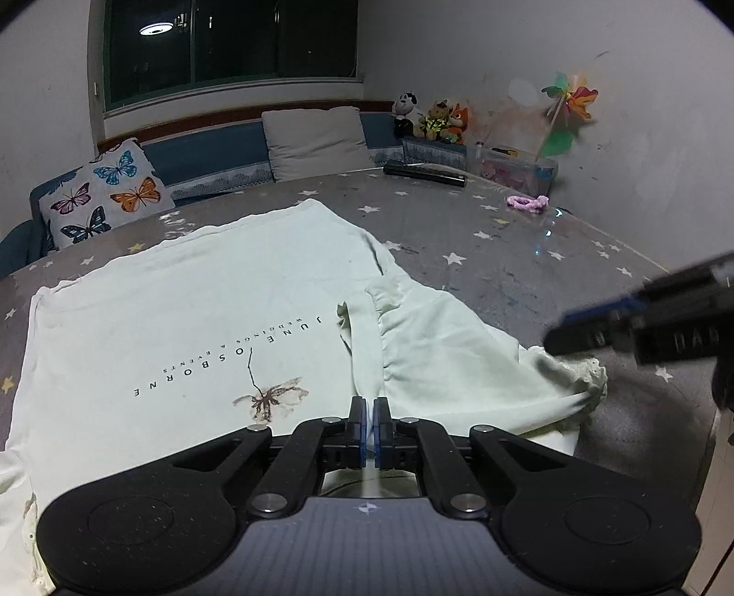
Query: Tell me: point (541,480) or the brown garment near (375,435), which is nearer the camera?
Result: There isn't a brown garment in this view.
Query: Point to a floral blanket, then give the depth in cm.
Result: I don't see a floral blanket.
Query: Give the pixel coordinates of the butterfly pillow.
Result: (103,193)
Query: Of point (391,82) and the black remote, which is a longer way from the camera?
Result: point (391,82)
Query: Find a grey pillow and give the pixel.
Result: (317,142)
